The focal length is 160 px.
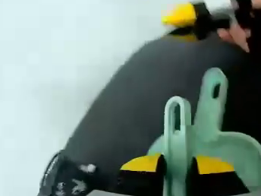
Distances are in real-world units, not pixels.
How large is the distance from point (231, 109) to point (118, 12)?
26.80 inches

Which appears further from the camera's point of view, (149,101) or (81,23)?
(81,23)

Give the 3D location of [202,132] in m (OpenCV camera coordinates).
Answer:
(0.073, 0.037, 0.151)

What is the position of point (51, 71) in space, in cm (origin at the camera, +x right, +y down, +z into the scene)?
(-31.8, -9.2, 56.8)

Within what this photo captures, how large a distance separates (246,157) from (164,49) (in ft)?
1.456

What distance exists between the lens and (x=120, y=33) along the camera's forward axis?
74.9 centimetres

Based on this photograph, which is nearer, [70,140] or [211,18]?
[211,18]

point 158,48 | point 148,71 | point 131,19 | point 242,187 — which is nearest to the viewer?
point 242,187

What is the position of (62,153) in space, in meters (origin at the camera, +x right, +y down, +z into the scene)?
(-0.268, 0.208, 0.544)

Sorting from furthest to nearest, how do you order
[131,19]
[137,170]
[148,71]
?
1. [131,19]
2. [148,71]
3. [137,170]

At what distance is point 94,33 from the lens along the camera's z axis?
0.671 m

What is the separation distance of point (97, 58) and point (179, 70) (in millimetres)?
446

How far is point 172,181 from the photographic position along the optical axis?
100 millimetres

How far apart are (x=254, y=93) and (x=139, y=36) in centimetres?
65.0

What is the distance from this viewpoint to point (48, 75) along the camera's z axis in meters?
0.565

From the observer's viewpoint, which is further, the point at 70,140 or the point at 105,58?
the point at 105,58

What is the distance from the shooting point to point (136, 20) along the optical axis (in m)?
0.664

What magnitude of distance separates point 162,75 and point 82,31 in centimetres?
45.5

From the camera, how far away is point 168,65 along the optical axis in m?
0.388

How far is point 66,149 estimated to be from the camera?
54.0 centimetres

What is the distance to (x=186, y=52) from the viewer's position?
0.364 meters

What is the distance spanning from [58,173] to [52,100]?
264mm

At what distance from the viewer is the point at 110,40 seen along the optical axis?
2.356ft
